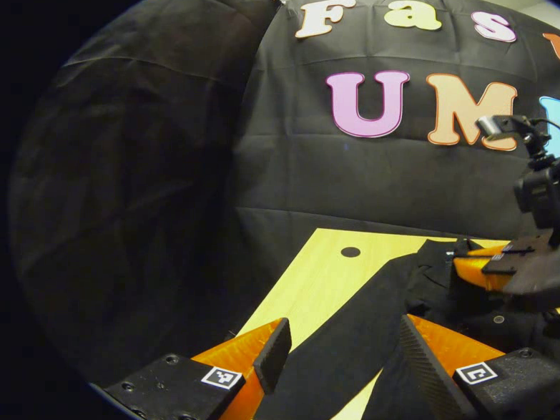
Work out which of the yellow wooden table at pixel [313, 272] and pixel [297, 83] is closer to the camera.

The yellow wooden table at pixel [313, 272]

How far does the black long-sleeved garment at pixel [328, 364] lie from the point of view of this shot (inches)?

9.2in

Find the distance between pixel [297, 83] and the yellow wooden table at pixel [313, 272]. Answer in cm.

78.9cm

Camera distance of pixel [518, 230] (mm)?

457mm

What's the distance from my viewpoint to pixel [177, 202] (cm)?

59.6cm

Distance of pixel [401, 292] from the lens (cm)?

34.9cm

